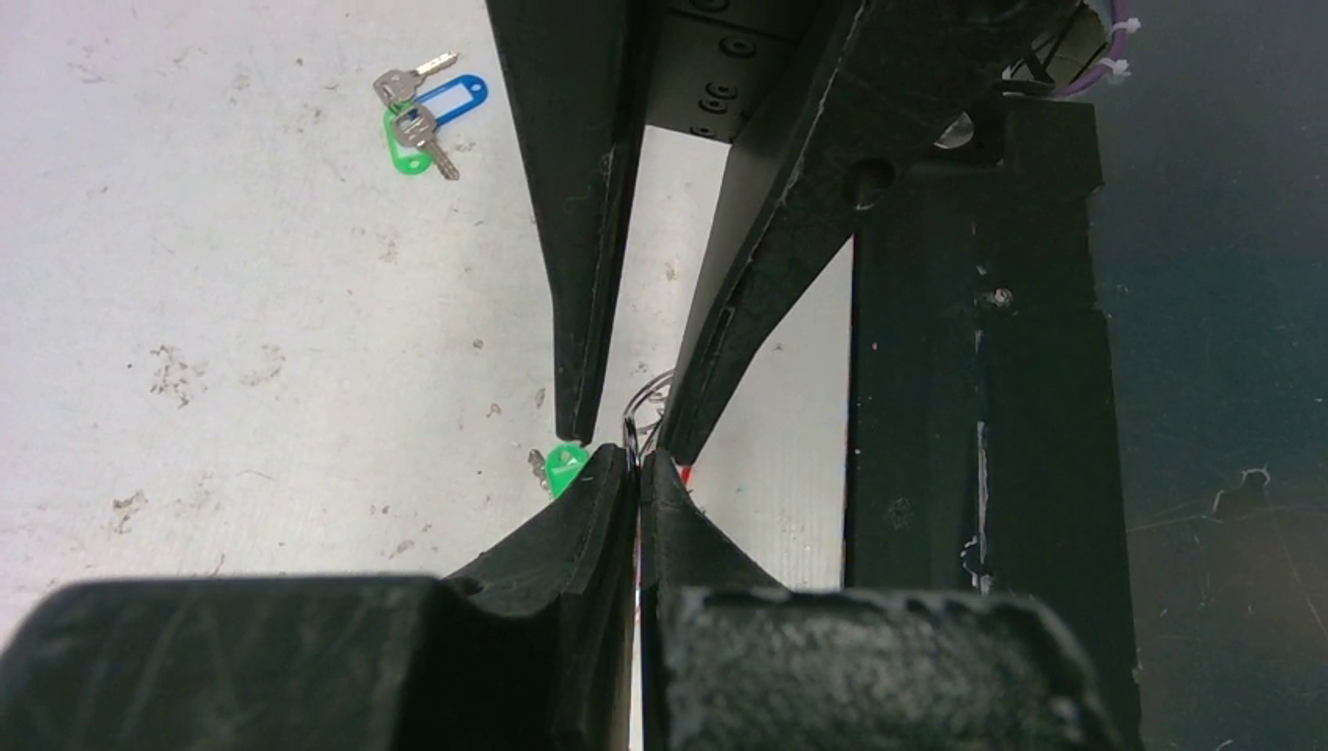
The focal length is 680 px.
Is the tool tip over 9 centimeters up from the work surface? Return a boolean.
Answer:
True.
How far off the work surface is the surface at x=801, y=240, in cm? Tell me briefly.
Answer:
It's 22.9 centimeters up.
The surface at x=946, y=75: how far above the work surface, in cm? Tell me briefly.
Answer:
It's 25.8 centimeters up.
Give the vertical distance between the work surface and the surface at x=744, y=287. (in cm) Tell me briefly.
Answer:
Its height is 22.0 centimeters.
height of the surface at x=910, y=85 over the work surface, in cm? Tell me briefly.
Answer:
Its height is 25.5 centimeters.
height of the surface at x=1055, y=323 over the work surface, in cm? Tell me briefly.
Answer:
Its height is 0.0 centimeters.
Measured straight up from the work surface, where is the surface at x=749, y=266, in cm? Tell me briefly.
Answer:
Its height is 22.4 centimeters.
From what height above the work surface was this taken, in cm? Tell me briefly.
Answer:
The camera is at 33.4 centimeters.
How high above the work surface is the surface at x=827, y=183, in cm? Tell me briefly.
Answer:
Its height is 23.9 centimeters.
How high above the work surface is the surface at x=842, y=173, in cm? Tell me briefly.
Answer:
It's 24.1 centimeters up.
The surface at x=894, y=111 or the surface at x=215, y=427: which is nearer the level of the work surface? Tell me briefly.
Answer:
The surface at x=215, y=427 is lower.
